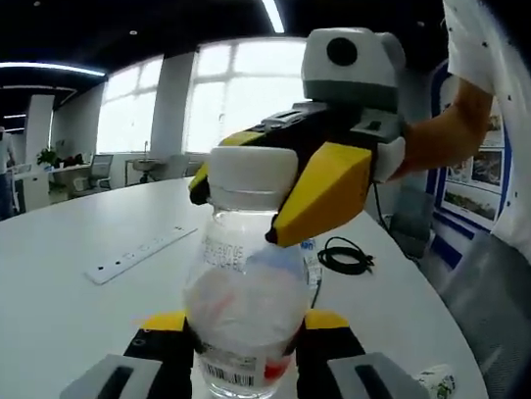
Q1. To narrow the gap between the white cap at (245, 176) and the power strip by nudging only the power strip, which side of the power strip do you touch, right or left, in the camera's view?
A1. Left

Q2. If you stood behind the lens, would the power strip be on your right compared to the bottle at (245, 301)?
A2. No

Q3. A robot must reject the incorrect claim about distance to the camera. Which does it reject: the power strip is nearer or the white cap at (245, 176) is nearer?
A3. The power strip is nearer

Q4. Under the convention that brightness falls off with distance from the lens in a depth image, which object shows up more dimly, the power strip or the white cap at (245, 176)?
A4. The power strip

